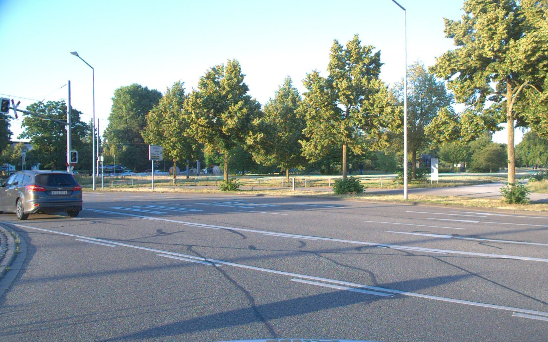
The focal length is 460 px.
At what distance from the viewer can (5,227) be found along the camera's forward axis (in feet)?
40.0

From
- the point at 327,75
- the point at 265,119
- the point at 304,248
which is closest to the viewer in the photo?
the point at 304,248

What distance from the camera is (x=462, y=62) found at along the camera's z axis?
2118 cm

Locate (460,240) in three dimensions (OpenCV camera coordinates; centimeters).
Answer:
(408, 154, 1032)

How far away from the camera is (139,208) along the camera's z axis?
18665 millimetres

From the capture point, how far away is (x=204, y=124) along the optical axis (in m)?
32.1

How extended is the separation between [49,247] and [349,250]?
579cm

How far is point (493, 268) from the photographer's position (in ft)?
24.1

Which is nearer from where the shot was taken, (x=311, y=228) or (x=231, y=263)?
(x=231, y=263)

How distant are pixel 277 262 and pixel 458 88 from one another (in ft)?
55.6

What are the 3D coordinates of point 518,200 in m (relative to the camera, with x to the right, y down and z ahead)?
(10.68, 1.36, 20.52)

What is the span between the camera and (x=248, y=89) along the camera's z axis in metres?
35.2

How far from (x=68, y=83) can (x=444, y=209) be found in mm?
31457

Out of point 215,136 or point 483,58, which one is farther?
point 215,136

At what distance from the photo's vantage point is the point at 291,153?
129ft

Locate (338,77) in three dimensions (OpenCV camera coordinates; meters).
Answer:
(3.53, -5.13, 27.21)

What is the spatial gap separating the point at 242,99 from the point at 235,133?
121 inches

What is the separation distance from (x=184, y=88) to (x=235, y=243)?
3947cm

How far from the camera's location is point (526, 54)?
58.6ft

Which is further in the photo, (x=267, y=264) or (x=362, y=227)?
(x=362, y=227)

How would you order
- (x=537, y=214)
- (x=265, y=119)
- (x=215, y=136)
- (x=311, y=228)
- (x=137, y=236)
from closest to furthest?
(x=137, y=236)
(x=311, y=228)
(x=537, y=214)
(x=215, y=136)
(x=265, y=119)

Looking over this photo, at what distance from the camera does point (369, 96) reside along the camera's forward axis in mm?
26902

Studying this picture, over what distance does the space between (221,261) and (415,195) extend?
20841 millimetres
